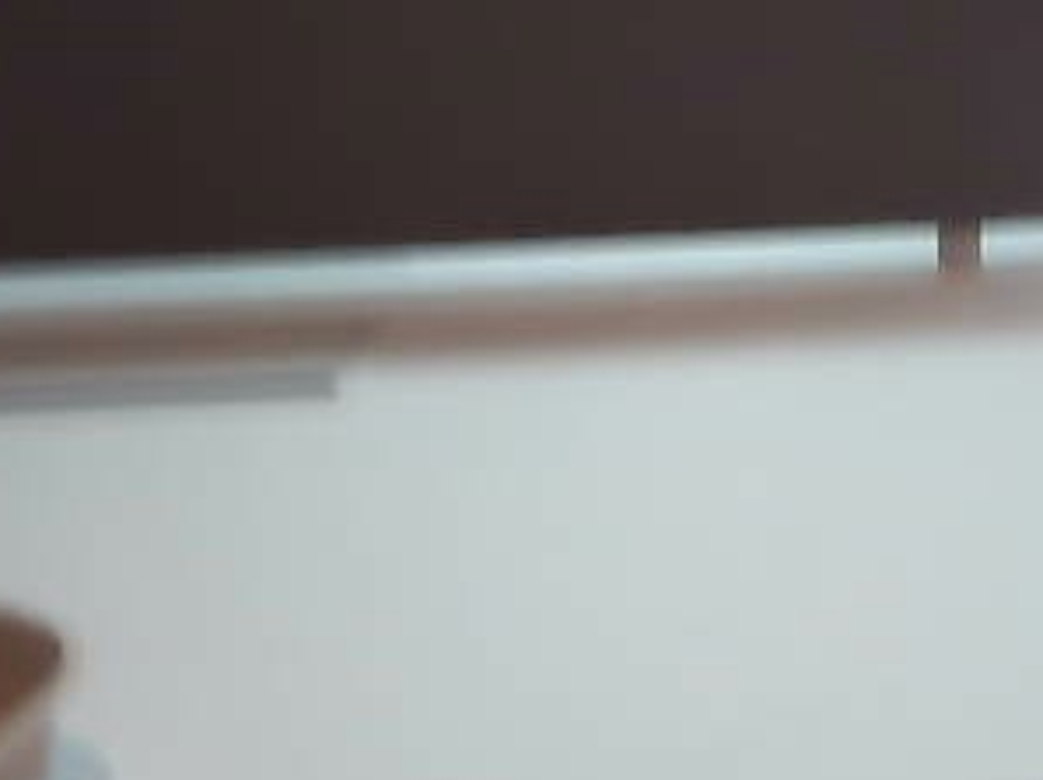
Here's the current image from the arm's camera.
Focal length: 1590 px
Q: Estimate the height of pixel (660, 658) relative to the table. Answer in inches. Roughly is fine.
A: Its height is 0 inches.
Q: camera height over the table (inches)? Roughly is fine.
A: It's 11 inches up.
